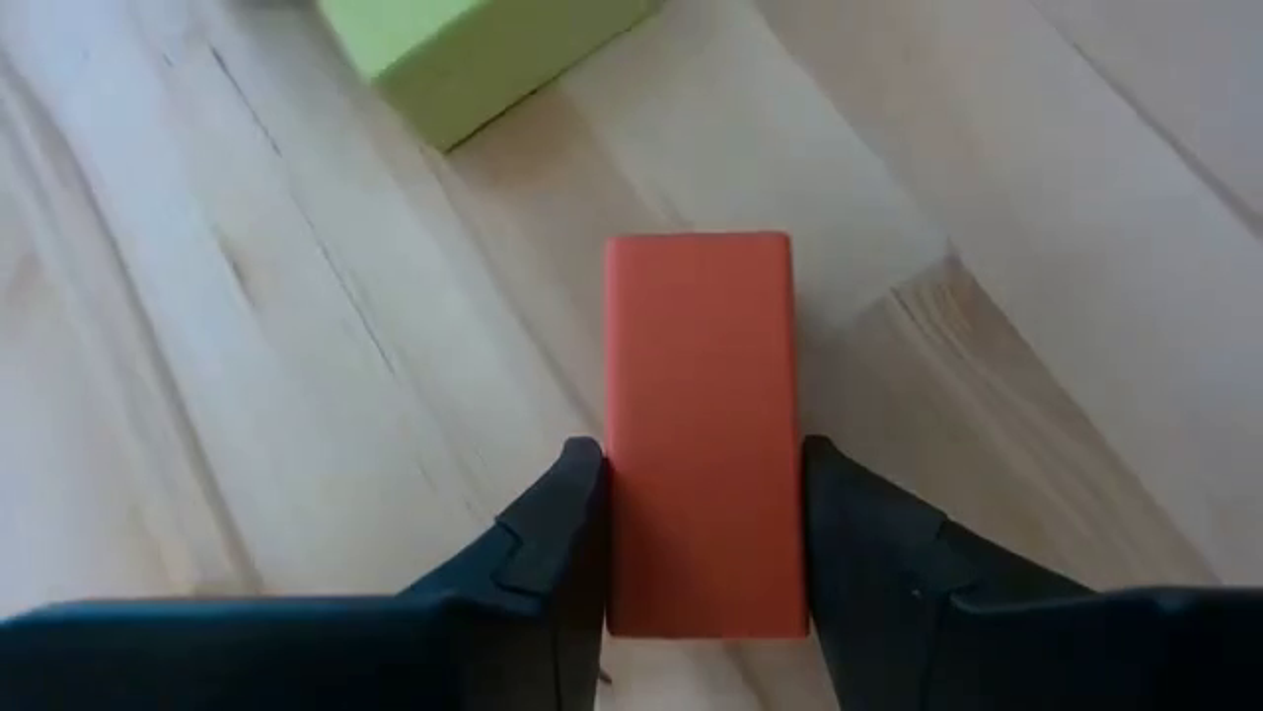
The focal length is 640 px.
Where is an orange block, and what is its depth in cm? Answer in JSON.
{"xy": [707, 571], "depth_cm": 8.9}
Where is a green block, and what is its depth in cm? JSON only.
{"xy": [454, 56], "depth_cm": 12.5}
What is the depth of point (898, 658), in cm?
6.8
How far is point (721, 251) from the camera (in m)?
0.096
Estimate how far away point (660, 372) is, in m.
0.094
